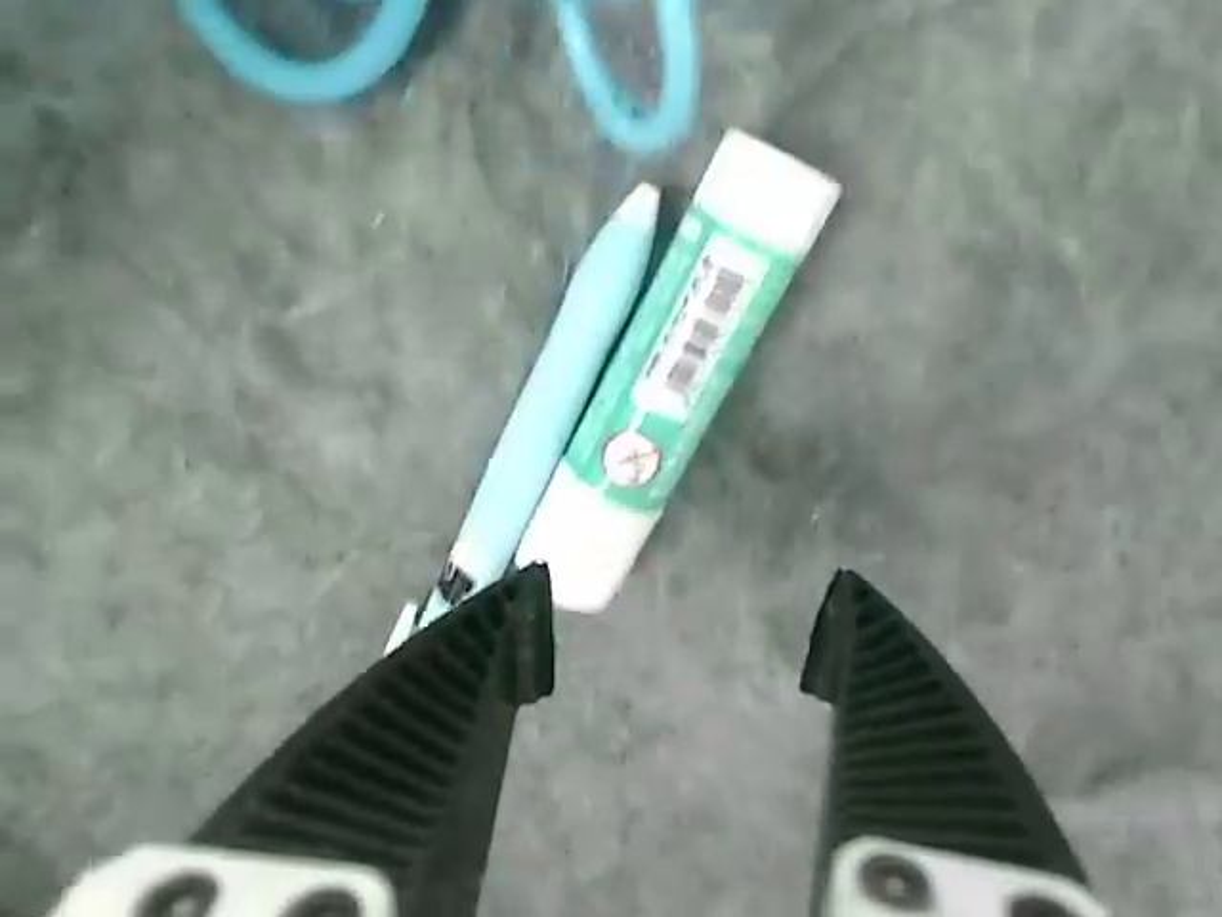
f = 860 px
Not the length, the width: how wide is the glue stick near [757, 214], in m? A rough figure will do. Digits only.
0.02

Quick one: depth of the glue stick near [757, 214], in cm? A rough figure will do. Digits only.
13

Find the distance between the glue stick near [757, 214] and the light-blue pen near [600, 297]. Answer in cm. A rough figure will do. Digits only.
3

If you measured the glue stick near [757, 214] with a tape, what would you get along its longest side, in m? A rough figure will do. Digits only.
0.08

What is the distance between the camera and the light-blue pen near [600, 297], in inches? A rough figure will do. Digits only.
6

